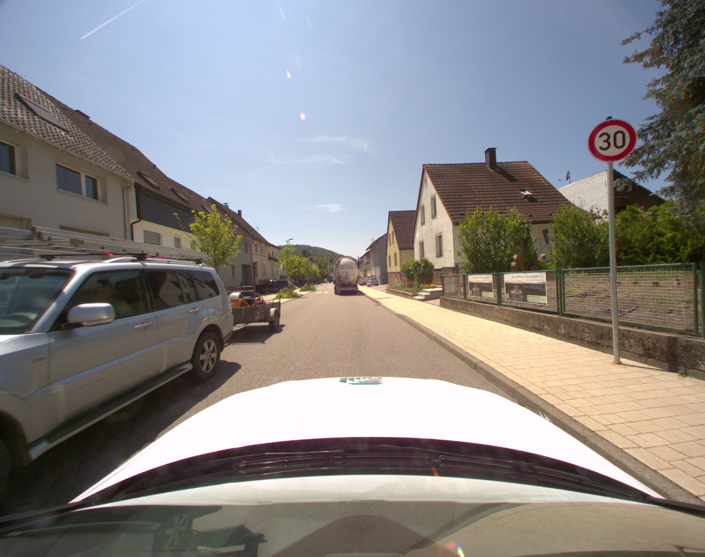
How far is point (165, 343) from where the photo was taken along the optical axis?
3224 millimetres

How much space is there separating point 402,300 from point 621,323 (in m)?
11.9

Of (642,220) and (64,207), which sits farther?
(64,207)

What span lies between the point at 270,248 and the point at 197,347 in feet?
136

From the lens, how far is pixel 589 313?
191 inches

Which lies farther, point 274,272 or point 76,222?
point 274,272

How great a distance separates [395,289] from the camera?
2216cm

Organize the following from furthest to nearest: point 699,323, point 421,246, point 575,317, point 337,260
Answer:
point 337,260, point 421,246, point 575,317, point 699,323

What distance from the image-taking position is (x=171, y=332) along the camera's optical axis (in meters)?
3.36

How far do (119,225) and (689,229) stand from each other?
2423 centimetres

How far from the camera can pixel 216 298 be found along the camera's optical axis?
459 centimetres

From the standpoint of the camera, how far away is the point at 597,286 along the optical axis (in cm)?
655

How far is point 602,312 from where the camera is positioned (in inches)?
187

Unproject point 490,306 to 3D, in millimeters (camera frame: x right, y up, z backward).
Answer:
(3807, -828, -7544)

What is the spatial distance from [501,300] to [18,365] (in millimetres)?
8229

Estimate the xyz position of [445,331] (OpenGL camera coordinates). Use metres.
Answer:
(2.19, -1.34, -6.59)

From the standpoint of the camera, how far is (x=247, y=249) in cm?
3223

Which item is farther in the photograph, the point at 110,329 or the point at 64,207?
the point at 64,207

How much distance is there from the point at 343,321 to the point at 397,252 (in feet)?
72.8

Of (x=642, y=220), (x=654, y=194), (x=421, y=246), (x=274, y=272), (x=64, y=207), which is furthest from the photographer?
(x=274, y=272)

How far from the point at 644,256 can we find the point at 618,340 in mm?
8596

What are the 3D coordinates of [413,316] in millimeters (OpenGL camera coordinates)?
(2028, -1389, -9476)

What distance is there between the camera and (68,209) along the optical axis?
36.4 feet
